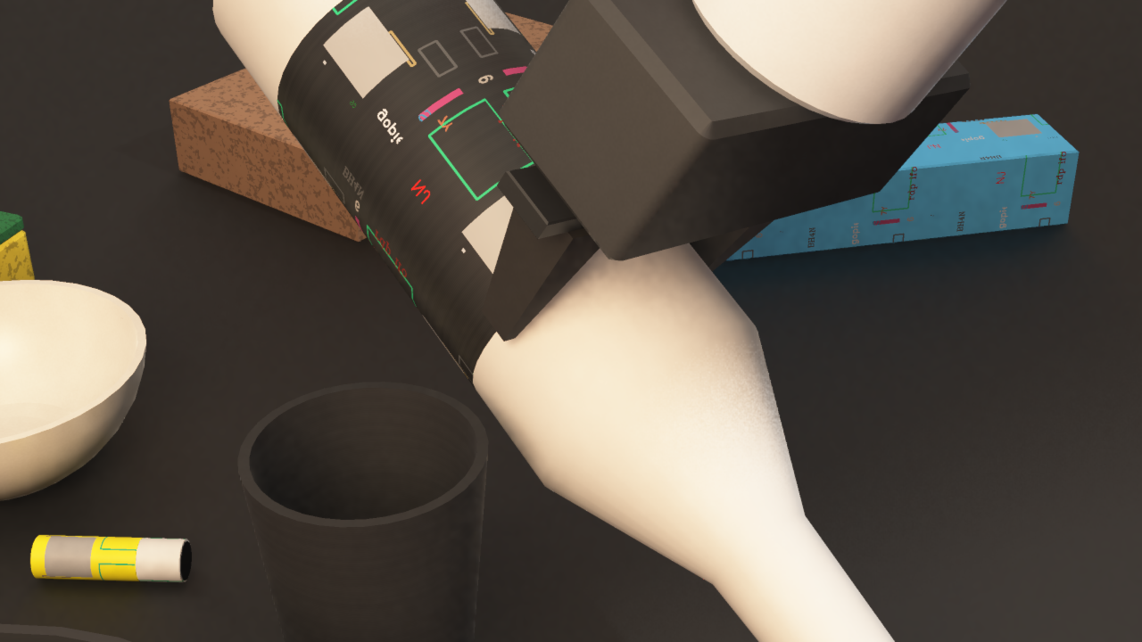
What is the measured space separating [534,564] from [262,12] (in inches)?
7.89

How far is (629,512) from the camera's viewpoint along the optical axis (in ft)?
1.49

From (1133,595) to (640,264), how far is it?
0.692ft

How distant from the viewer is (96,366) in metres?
0.63

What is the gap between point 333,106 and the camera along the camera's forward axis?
1.606ft

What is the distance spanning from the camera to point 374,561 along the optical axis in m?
0.42

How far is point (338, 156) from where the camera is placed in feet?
1.62

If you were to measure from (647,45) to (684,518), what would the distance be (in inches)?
5.36

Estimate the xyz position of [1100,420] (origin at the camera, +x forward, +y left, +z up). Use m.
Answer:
(0.625, -0.199, -0.037)

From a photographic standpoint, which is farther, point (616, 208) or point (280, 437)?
point (280, 437)

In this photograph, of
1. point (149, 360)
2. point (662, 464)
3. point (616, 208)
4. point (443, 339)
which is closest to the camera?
point (616, 208)

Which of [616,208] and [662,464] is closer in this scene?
[616,208]

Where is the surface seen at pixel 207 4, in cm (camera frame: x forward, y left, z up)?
(101.9, 22.3, 19.4)

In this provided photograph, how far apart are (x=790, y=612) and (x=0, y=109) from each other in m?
0.60

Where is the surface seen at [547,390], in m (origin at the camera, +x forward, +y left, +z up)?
(0.453, 0.006, -0.019)

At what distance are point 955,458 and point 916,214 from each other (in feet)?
0.55

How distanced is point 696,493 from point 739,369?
0.04 metres

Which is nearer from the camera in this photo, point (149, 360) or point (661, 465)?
point (661, 465)

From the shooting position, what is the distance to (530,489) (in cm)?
59.2

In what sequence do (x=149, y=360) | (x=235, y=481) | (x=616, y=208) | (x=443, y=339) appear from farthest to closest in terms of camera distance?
(x=149, y=360)
(x=235, y=481)
(x=443, y=339)
(x=616, y=208)

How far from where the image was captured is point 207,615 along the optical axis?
21.12 inches

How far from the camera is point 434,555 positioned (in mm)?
429

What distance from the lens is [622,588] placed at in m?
0.55
